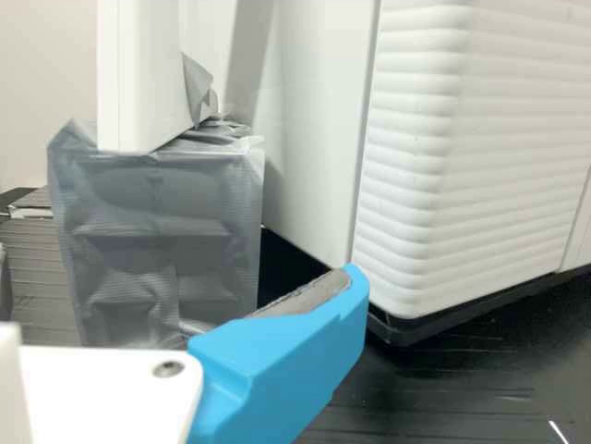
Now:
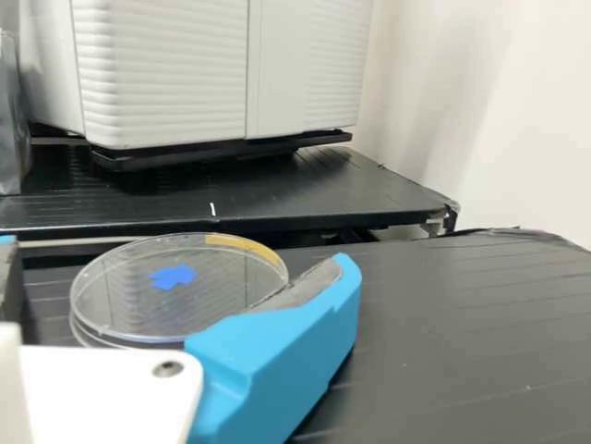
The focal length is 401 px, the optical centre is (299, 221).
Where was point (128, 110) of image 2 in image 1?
[435, 264]
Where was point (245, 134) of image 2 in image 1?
[559, 266]
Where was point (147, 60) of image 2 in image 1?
[477, 187]
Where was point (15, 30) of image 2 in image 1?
[245, 110]
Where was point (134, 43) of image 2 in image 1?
[468, 165]
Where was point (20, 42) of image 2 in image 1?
[252, 126]
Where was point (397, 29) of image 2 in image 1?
out of view
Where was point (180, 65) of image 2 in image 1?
[515, 186]
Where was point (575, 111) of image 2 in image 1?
out of view
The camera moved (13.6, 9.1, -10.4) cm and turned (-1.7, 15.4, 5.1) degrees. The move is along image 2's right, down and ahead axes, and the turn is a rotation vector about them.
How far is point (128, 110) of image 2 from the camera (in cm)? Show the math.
In image 1: (435, 264)
Lens distortion: small
Corrected for the turn = (435, 264) rotated by (1.7, -15.4, -5.1) degrees = (325, 243)
Parallax in x = 325 - 128 = 197 px
Pixels from centre = 325 - 299 = 26 px
Depth = (focal length * move right - pixels from centre * move ahead) / parallax = (401 * 13.6 - 26 * (-10.4)) / 197 = (5453.6 - (-270.4)) / 197 = 5724 / 197 = 29.1 cm
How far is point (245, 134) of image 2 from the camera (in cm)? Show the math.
In image 1: (559, 266)
Lens distortion: small
Corrected for the turn = (559, 266) rotated by (1.7, -15.4, -5.1) degrees = (428, 233)
Parallax in x = 428 - 245 = 183 px
Pixels from centre = 428 - 299 = 129 px
Depth = (focal length * move right - pixels from centre * move ahead) / parallax = (401 * 13.6 - 129 * (-10.4)) / 183 = (5453.6 - (-1341.6)) / 183 = 6795.2 / 183 = 37.1 cm
